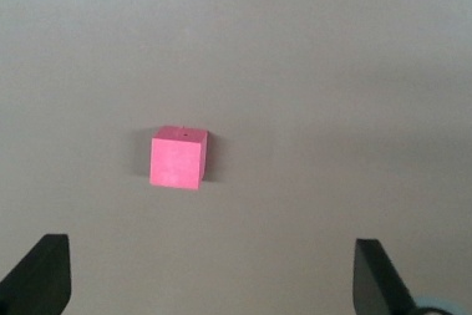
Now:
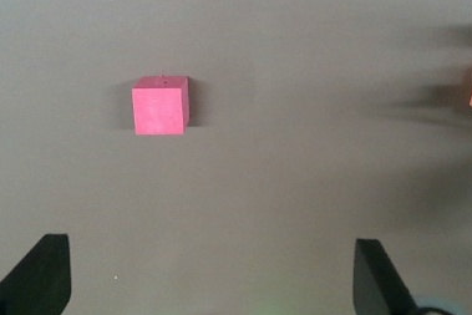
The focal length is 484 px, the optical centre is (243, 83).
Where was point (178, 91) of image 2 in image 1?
[198, 146]
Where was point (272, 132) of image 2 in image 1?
[285, 196]
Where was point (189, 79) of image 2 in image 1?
[209, 133]
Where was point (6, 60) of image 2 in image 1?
[31, 93]
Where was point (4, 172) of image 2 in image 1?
[11, 204]
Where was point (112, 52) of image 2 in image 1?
[136, 98]
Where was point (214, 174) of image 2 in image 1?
[222, 232]
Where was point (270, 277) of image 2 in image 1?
out of view
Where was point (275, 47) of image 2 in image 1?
[299, 112]
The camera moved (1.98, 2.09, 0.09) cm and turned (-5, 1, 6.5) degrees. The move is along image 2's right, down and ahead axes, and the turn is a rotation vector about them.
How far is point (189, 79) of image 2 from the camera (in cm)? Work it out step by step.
Same point in image 1: (209, 133)
Lens distortion: small
Corrected for the turn = (209, 133) rotated by (5, -1, -6.5) degrees = (204, 95)
Parallax in y = 95 - 79 = 16 px
Pixels from centre = 95 - 83 = 12 px
Depth = (focal length × move down - pixels from centre × move ahead) / parallax = (484 × 2.09 - 12 × 0.09) / 16 = (1011.56 - 1.08) / 16 = 1010.48 / 16 = 63.2 cm
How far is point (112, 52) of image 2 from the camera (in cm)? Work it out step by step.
Same point in image 1: (136, 98)
Lens distortion: small
Corrected for the turn = (136, 98) rotated by (5, -1, -6.5) degrees = (127, 68)
Parallax in y = 68 - 52 = 16 px
Pixels from centre = 68 - 83 = -15 px
Depth = (focal length × move down - pixels from centre × move ahead) / parallax = (484 × 2.09 - (-15) × 0.09) / 16 = (1011.56 - (-1.35)) / 16 = 1012.91 / 16 = 63.3 cm
